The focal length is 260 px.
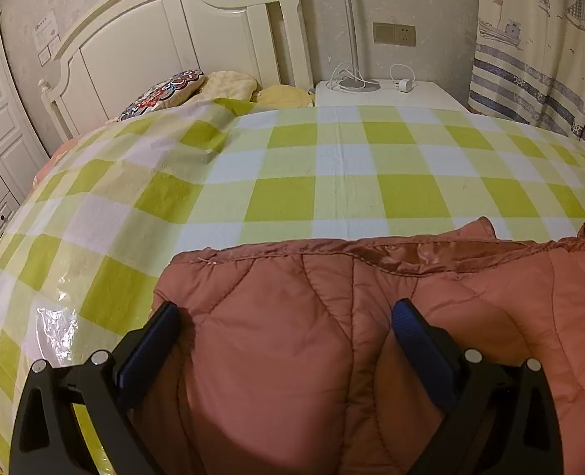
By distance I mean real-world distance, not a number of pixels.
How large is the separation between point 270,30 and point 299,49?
0.14 meters

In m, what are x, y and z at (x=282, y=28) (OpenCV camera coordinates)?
(-0.029, -0.770, 0.721)

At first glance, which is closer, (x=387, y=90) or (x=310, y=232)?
(x=310, y=232)

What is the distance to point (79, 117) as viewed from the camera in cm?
100.0

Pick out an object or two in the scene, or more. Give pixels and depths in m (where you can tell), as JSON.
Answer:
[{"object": "striped nautical curtain", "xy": [535, 62]}, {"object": "pillows", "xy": [207, 88], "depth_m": 0.739}, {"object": "white nightstand", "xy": [386, 91], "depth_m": 0.750}, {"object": "green-and-white checked bedsheet", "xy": [327, 174], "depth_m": 0.241}, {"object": "cream panelled headboard", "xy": [171, 42], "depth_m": 0.739}, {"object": "rust-red quilted garment", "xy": [370, 353], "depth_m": 0.102}]

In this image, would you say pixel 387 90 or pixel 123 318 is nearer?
pixel 123 318

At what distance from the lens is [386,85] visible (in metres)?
0.79

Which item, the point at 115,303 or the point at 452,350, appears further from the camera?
the point at 115,303

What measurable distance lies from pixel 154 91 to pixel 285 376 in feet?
3.16

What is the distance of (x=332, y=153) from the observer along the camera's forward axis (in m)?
0.27

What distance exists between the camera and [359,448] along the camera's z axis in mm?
77

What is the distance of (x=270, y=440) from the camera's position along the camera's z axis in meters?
0.08

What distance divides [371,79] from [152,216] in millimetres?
988

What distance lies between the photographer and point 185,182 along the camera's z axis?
252 mm

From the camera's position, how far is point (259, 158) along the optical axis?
0.28 m

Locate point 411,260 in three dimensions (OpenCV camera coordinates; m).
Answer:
(0.066, 0.013, 0.132)

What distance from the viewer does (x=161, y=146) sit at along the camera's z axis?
26.1cm

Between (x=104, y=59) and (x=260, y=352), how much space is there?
1.42 m
